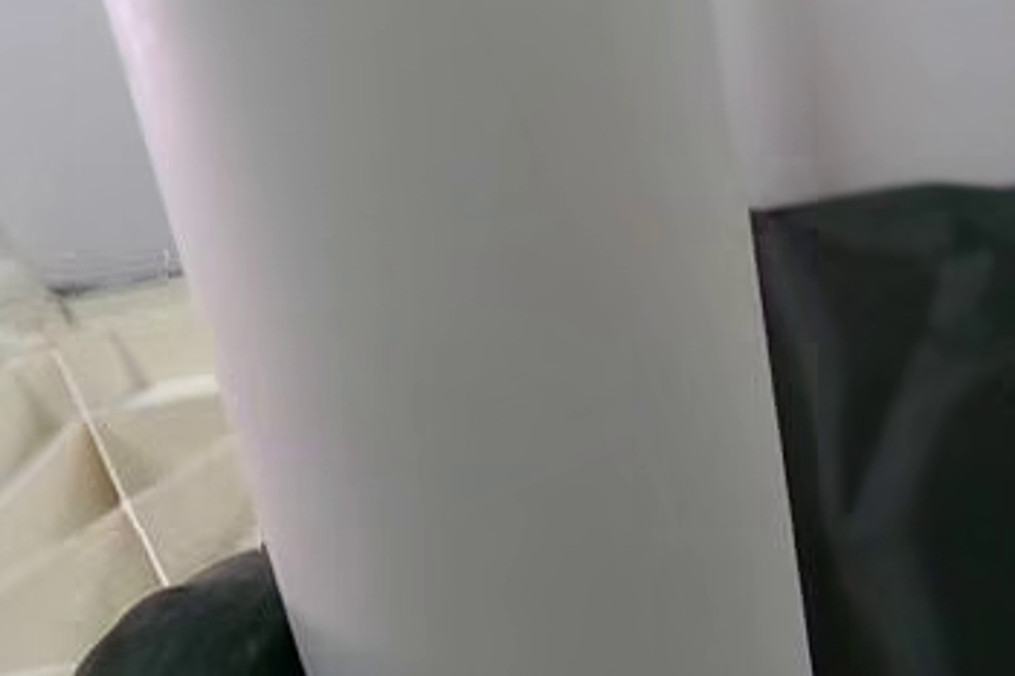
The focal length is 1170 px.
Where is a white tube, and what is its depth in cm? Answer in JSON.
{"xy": [410, 10], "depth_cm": 6.0}
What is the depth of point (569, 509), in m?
0.068
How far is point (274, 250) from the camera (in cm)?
6.5
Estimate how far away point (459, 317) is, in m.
0.064
